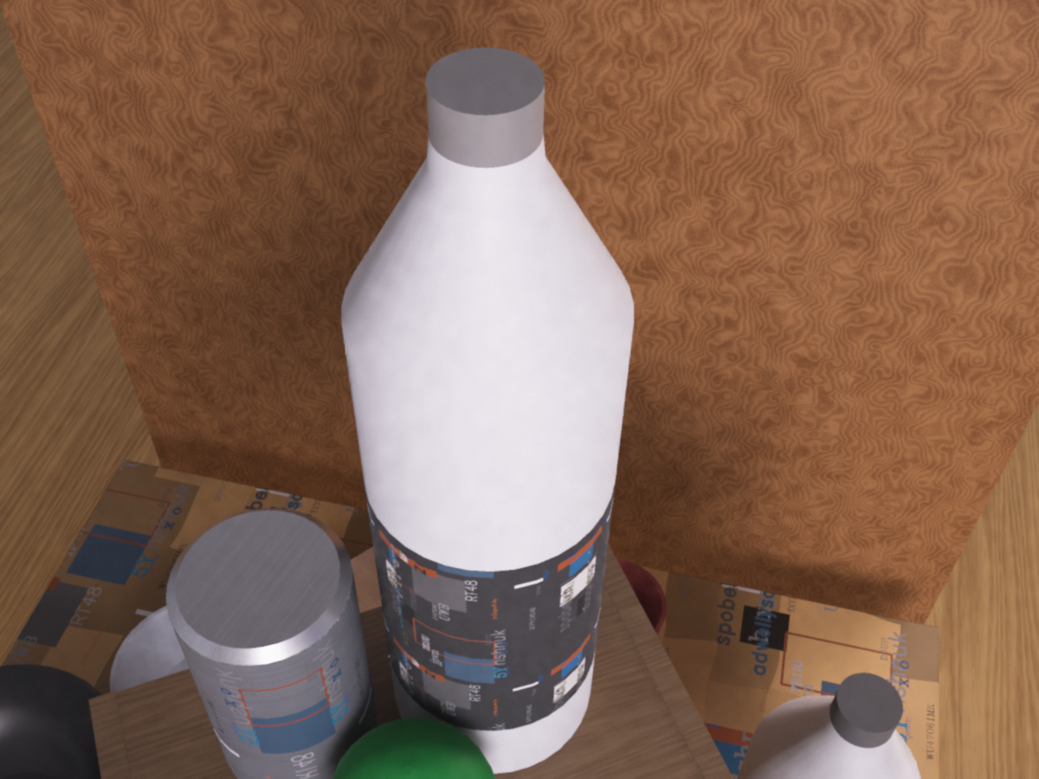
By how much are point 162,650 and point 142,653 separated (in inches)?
0.62

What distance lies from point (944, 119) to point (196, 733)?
510 millimetres

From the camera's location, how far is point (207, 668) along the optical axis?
16.09 inches

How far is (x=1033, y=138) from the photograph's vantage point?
660 millimetres

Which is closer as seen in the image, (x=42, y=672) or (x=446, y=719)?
(x=446, y=719)

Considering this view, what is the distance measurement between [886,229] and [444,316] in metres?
0.488

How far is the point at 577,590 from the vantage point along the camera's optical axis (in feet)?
1.362

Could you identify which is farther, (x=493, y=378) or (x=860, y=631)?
(x=860, y=631)

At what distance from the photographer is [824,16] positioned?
2.090 ft

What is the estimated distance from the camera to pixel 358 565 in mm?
909

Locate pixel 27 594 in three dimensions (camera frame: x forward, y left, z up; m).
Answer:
(1.831, 0.768, -0.319)

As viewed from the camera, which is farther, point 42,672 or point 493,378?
point 42,672

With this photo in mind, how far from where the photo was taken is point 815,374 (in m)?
0.833

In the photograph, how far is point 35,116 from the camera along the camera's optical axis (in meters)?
2.671

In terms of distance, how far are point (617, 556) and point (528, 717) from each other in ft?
1.961

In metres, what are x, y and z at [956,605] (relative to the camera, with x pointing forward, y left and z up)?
(1.836, -0.683, -0.338)

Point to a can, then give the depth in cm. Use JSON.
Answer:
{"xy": [274, 642], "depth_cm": 40.1}

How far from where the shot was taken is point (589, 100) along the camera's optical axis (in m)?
0.711
